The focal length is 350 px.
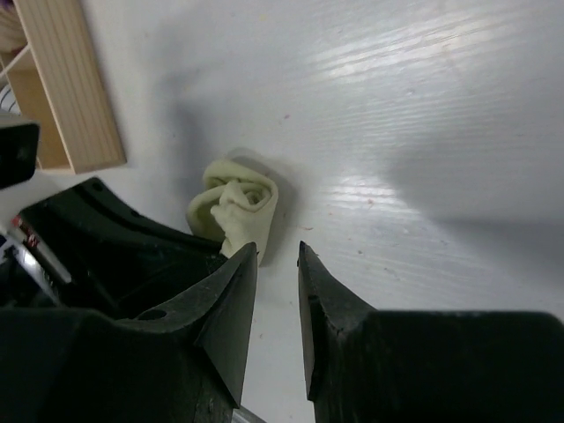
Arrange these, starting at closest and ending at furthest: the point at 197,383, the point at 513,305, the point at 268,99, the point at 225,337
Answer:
the point at 197,383, the point at 225,337, the point at 513,305, the point at 268,99

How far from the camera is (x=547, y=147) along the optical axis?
0.121 meters

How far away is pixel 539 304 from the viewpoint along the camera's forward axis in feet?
0.455

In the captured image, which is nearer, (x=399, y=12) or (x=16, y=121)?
(x=399, y=12)

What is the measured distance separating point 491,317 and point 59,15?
0.388 m

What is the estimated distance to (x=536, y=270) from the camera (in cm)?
13.6

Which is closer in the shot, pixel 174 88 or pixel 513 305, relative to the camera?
pixel 513 305

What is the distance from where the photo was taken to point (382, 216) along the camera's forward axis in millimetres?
175

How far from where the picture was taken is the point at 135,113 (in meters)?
0.310

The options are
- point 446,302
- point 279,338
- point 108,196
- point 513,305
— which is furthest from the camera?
point 279,338

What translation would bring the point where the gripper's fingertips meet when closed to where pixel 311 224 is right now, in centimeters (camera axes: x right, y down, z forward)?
(1.9, -1.0, 6.0)

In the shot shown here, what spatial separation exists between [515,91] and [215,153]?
18.6 cm

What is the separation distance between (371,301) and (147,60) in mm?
243

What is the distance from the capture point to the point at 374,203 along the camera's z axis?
0.575ft

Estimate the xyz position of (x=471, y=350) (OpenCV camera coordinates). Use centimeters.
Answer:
(1.7, 1.3, 3.2)

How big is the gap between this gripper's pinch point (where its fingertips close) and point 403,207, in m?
0.065

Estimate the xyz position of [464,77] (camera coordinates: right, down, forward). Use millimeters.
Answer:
(67, -50, 131)

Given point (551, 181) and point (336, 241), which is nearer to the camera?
point (551, 181)

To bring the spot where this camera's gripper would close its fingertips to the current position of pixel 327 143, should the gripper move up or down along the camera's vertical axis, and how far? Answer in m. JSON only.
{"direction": "up", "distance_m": 0.054}

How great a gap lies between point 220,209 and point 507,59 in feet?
0.517

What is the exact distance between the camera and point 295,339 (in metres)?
0.258

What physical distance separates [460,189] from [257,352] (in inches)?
8.99

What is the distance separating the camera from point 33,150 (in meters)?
0.223

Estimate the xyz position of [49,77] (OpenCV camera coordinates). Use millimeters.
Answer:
(-208, -115, 298)

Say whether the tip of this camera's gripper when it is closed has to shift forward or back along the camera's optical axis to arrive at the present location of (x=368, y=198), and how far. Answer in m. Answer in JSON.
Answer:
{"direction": "forward", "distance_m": 0.028}

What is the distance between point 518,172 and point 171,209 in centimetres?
27.6

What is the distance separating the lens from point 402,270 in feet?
0.582
